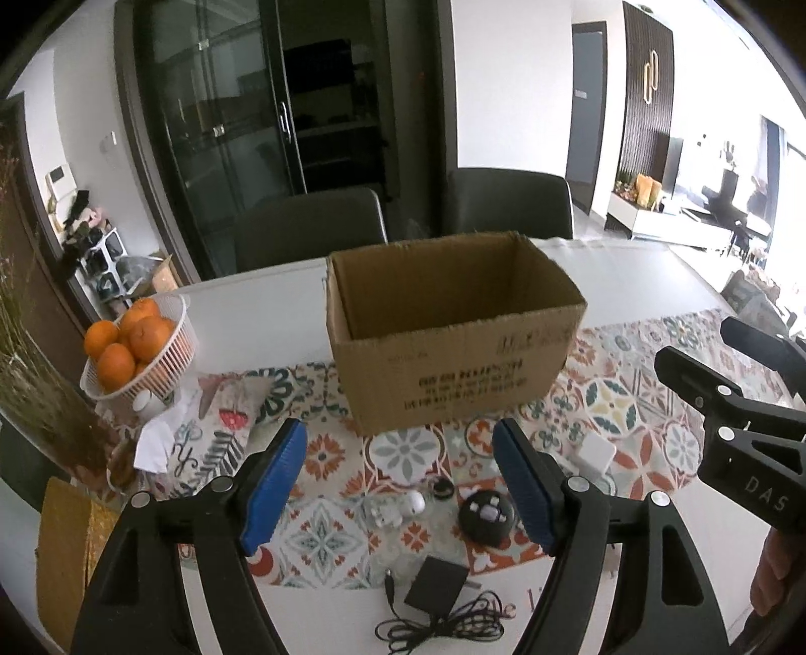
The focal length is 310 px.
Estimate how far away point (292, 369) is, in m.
0.42
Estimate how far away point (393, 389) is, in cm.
27.8
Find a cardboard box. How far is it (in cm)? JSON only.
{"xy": [488, 301], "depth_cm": 40.9}
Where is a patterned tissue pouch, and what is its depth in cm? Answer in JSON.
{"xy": [211, 437], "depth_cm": 28.1}
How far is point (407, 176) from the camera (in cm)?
147.1
